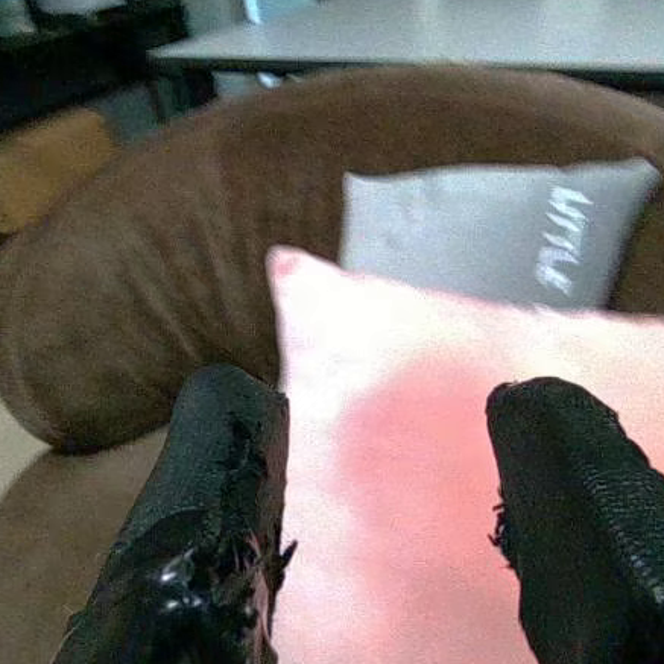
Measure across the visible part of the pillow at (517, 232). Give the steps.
Actual size: about 24.3 cm
Opposite edges: (344, 232), (629, 232)
Size in the image = 629 - 344 = 285 px
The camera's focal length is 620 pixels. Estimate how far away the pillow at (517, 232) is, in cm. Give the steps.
Depth = focal length * actual size / size in the image = 620 * 24.3 / 285 = 52.9 cm
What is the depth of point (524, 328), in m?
0.322
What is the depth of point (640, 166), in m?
0.490
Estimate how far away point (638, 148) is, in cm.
53.3
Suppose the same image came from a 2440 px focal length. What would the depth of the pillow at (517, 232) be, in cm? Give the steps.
Depth = focal length * actual size / size in the image = 2440 * 24.3 / 285 = 208.0 cm
